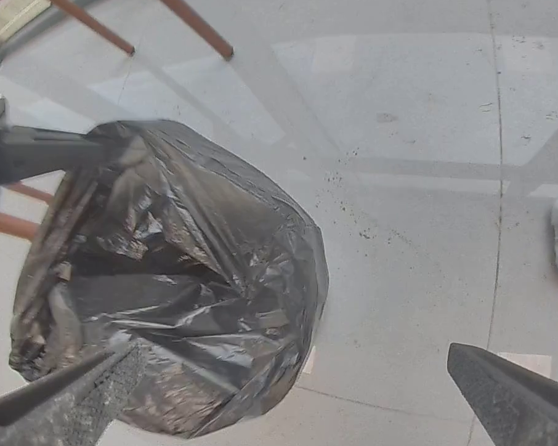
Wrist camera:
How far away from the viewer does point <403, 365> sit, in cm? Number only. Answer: 37.2
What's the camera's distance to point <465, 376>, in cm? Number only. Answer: 8.4
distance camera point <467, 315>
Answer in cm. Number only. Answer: 35.0
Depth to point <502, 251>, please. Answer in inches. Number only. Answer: 13.5
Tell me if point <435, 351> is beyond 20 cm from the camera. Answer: yes
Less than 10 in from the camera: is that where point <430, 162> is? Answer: no
